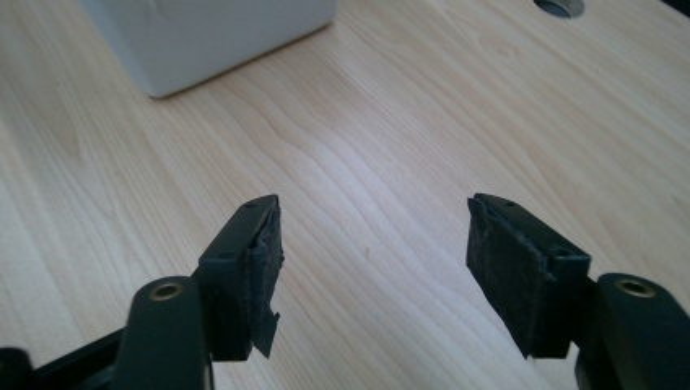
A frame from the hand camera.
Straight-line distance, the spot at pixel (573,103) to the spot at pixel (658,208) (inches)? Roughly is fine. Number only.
4
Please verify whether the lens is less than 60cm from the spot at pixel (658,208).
Yes
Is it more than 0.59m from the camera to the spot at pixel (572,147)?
No
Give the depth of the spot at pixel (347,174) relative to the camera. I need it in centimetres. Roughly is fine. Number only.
22
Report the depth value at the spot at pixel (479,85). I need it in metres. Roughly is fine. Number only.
0.27
